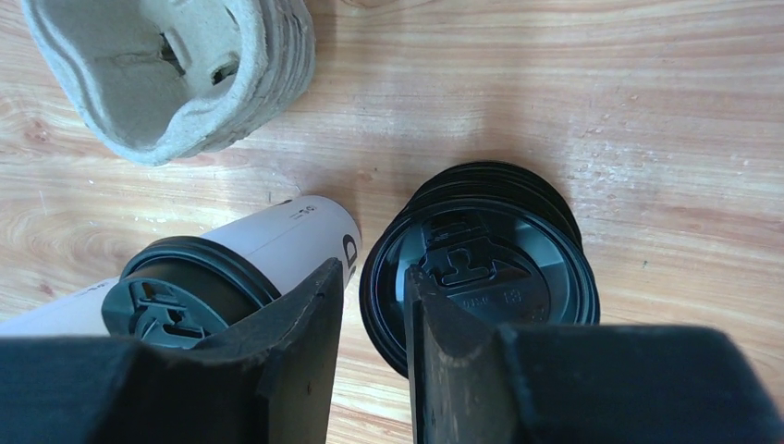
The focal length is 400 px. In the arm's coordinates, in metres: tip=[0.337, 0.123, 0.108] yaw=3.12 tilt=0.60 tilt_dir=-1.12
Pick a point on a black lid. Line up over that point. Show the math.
Black lid: pixel (191, 289)
Where the gripper would land: (388, 247)
Offset right in the image ≈ -0.059 m
Offset up in the image ≈ -0.003 m
Image right, in the arm's axes = (cos(yaw), sin(yaw)) = (cos(3.12), sin(3.12)) = (-1.000, 0.022)
Image up, in the arm's axes = (-sin(yaw), cos(yaw)) = (-0.022, -1.000)
Move = offset right × image right + offset up × image up = -0.059 × (-1.000, 0.022) + (-0.003) × (-0.022, -1.000) = (0.059, 0.002) m
New position = tip + move = (0.337, 0.123) + (0.059, 0.002) = (0.396, 0.125) m
Distance to move = √(0.059² + 0.002²) = 0.059 m
Lined up to begin with (within 0.02 m)? 0.059 ≥ 0.02, so no
